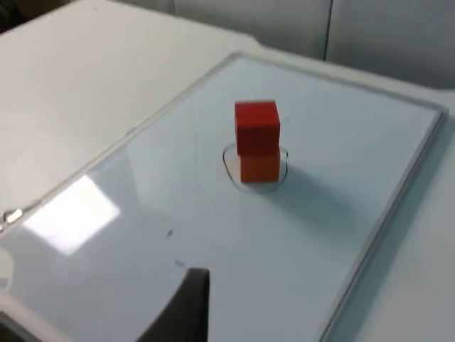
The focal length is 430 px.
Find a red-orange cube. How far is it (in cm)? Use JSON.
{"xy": [257, 117], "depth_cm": 50.3}
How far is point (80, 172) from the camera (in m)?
0.602
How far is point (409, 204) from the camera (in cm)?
53.8
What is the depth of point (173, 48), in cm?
86.7
